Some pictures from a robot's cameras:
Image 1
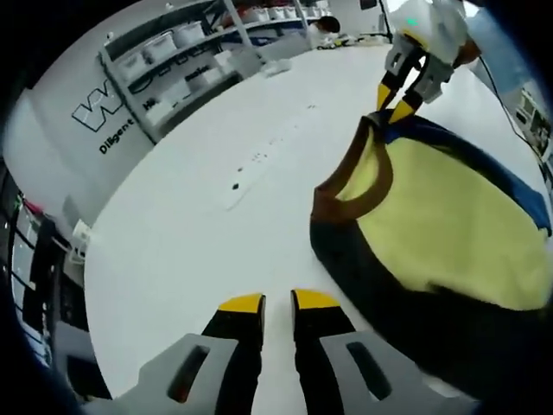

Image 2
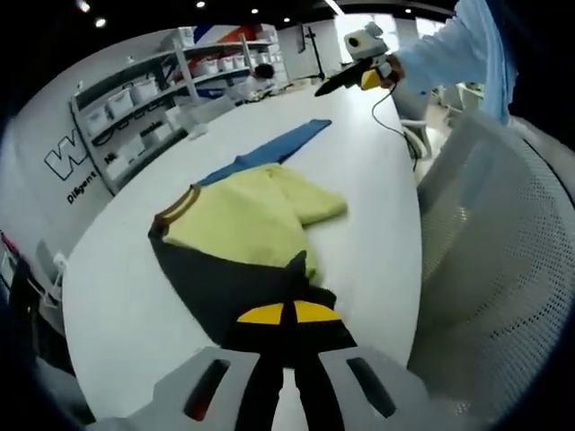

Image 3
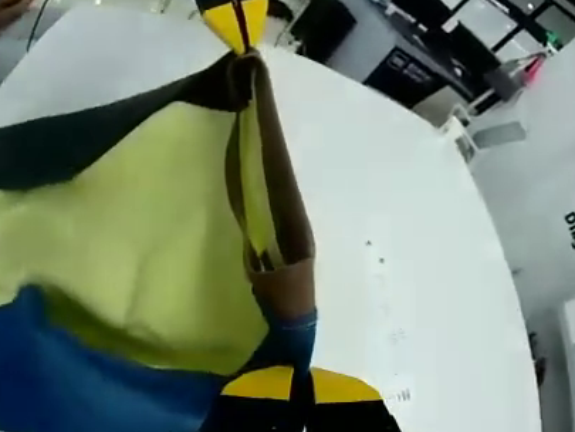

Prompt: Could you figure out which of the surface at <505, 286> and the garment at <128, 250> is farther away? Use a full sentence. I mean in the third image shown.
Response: Between the garment at <128, 250> and the surface at <505, 286>, the one that lies farther from the camera is the surface at <505, 286>.

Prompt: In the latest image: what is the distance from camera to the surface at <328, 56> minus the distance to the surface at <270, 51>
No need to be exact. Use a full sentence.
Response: The depth of the surface at <328, 56> exceeds that of the surface at <270, 51> by 1.86m.

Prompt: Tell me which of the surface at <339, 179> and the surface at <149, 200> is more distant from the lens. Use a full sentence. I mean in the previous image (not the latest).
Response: Between the surface at <339, 179> and the surface at <149, 200>, the more distant from the lens is the surface at <149, 200>.

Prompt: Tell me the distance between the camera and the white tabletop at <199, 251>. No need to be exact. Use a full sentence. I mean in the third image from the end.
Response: The white tabletop at <199, 251> appears at a camera distance of 0.20m.

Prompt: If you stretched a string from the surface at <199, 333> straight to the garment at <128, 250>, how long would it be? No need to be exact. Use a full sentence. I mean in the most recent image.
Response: The actual distance between the surface at <199, 333> and the garment at <128, 250> is close to 0.10m.

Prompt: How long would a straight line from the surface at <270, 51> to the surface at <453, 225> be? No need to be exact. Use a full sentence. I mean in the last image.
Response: The estimated distance from the surface at <453, 225> to the surface at <270, 51> is 0.56m.

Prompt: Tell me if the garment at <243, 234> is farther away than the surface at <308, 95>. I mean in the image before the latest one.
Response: No

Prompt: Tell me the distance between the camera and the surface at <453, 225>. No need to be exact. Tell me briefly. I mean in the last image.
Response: From the lens, the surface at <453, 225> is about 0.60m away.

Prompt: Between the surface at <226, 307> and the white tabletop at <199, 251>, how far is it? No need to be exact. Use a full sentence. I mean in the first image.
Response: The real-world distance between the white tabletop at <199, 251> and the surface at <226, 307> is approximately 0.13m.

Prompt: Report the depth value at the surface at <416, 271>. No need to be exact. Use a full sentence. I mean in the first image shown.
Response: The range from the camera to the surface at <416, 271> is 0.10m.

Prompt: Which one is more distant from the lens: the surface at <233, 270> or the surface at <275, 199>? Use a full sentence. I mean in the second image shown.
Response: Checking the surface at <233, 270> against the surface at <275, 199>, the farther from the camera turns out to be the surface at <275, 199>.

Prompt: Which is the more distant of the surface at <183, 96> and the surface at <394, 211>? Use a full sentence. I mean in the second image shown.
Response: Of the two, the surface at <183, 96> and the surface at <394, 211>, the farther is the surface at <183, 96>.

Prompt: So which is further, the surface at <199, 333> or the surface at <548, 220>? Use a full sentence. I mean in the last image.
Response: Measured from the camera, the farther of the surface at <199, 333> and the surface at <548, 220> is the surface at <548, 220>.

